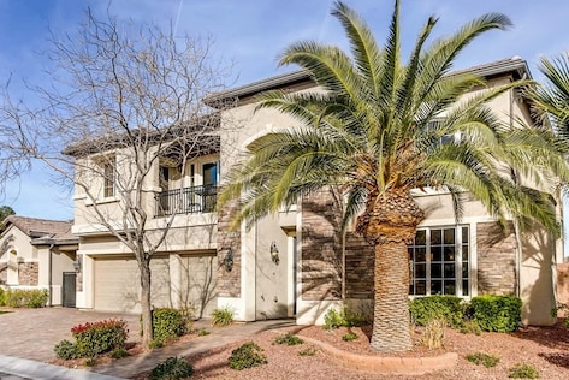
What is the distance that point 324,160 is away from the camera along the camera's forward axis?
11867 mm

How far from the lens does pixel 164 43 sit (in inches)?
551

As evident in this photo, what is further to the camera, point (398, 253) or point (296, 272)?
point (296, 272)

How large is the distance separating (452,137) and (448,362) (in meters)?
6.16

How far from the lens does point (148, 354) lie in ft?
43.1

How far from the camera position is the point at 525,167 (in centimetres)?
1090

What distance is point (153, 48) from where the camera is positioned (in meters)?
13.8

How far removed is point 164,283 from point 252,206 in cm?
1072

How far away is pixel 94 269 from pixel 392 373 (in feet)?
58.1

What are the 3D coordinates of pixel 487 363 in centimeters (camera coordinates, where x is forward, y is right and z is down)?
(1045, 389, 332)

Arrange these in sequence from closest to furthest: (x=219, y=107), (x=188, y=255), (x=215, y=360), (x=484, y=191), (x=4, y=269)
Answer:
(x=484, y=191) < (x=215, y=360) < (x=219, y=107) < (x=188, y=255) < (x=4, y=269)

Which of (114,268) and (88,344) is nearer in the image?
(88,344)

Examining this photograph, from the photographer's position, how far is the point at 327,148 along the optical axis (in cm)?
1156

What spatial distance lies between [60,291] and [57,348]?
52.1ft

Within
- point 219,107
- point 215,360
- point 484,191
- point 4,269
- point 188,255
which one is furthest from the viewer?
point 4,269

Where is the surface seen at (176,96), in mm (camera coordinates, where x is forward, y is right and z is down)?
(14023, -2836, -2446)

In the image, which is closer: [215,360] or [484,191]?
[484,191]

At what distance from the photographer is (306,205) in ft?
56.5

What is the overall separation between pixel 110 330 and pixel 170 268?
27.2 ft

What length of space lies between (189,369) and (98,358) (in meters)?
3.15

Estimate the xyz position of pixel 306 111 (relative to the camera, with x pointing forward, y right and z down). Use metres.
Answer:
(11.79, 0.48, -1.73)

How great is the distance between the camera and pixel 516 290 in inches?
561

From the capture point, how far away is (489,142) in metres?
10.4
